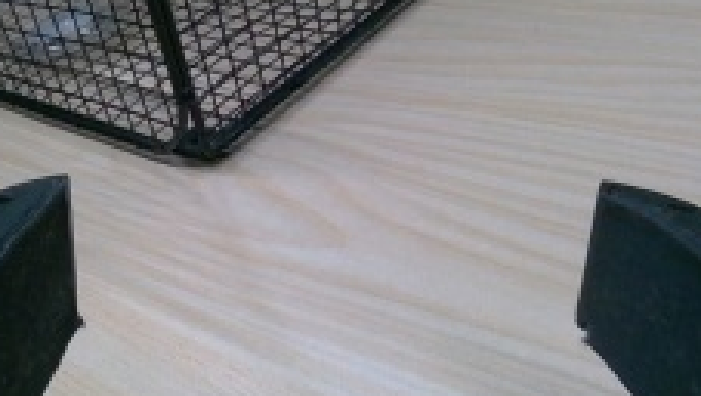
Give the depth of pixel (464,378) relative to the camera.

Roughly 166 mm.

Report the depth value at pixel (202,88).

Roughly 292 mm.

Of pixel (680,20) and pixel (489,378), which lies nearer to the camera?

Pixel (489,378).

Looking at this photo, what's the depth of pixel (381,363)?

Roughly 171 mm.

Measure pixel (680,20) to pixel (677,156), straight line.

Roughly 98 mm.

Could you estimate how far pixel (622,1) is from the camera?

Roughly 312 mm.

